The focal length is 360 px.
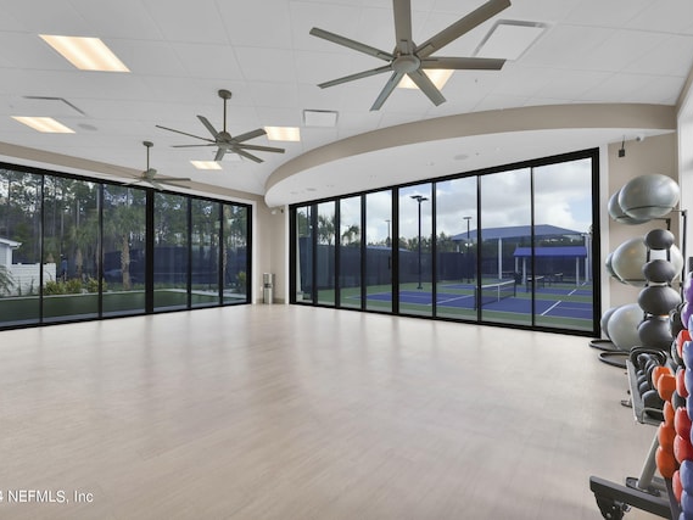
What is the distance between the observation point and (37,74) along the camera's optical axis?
4341mm

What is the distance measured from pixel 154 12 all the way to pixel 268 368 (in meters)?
3.80

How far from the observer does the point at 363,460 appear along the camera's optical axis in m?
2.31

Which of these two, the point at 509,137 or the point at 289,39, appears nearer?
the point at 289,39

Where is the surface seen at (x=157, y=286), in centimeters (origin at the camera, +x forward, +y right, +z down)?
(942, -491, 70)

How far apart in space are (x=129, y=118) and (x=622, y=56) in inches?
260

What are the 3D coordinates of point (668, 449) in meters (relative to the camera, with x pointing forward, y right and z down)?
(1.69, 1.51, 0.89)

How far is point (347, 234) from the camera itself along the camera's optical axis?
10250mm

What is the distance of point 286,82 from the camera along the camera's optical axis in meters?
4.55

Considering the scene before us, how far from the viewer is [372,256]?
9723mm

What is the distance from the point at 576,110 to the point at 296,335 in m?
5.54

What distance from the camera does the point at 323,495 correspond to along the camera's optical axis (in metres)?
1.98

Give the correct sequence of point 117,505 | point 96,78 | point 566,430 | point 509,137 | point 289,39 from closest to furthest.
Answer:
point 117,505 → point 566,430 → point 289,39 → point 96,78 → point 509,137

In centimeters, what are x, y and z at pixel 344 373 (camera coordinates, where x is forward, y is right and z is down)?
(414, -3, 130)

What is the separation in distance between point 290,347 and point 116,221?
20.0ft

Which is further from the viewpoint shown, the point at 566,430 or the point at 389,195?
the point at 389,195

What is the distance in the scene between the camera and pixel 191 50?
153 inches

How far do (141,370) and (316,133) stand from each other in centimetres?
449

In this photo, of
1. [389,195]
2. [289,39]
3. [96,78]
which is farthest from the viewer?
[389,195]

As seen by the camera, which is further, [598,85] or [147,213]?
[147,213]

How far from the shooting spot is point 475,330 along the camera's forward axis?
6.72 meters

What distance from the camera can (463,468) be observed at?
7.30 feet

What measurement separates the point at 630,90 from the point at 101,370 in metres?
7.45
